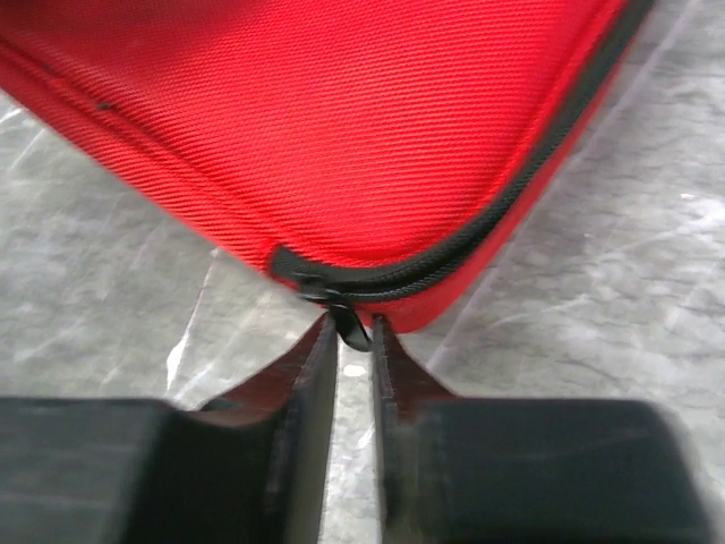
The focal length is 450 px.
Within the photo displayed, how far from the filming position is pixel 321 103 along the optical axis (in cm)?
12.6

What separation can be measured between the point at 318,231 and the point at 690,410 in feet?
0.57

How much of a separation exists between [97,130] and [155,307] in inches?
4.52

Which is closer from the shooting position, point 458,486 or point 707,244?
point 458,486

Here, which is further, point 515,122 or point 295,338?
point 295,338

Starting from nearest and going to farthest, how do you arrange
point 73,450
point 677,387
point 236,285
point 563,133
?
point 73,450 → point 563,133 → point 677,387 → point 236,285

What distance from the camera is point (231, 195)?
12.0 centimetres

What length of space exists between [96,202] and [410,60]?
0.660 feet

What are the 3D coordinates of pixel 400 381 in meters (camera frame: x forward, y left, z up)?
(0.090, -0.006, -0.022)

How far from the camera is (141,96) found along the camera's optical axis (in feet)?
0.43

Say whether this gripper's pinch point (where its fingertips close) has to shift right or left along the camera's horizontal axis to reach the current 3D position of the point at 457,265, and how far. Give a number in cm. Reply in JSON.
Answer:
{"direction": "right", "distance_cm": 2.7}

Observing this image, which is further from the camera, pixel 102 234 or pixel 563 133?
pixel 102 234

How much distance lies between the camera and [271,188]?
0.12 metres

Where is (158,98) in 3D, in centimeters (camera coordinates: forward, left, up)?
(13.1, 6.3, 5.1)

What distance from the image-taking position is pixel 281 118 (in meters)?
0.12

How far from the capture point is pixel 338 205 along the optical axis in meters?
0.12

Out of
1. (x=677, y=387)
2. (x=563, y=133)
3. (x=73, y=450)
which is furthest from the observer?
(x=677, y=387)

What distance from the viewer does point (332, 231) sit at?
11.4cm

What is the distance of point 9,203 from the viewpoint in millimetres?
251

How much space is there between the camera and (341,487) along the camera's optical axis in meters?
0.19

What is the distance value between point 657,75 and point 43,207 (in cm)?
33.2

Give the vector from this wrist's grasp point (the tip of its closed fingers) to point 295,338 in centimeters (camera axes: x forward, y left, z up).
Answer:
(6.1, 3.1, -1.4)

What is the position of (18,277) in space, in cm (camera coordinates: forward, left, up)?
(23.8, 19.1, -0.4)

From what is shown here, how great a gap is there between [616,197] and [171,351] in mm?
225

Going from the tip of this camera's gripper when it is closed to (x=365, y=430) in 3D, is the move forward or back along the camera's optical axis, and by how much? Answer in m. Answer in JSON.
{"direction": "forward", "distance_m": 0.046}

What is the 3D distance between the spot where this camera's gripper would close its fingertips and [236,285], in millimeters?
95
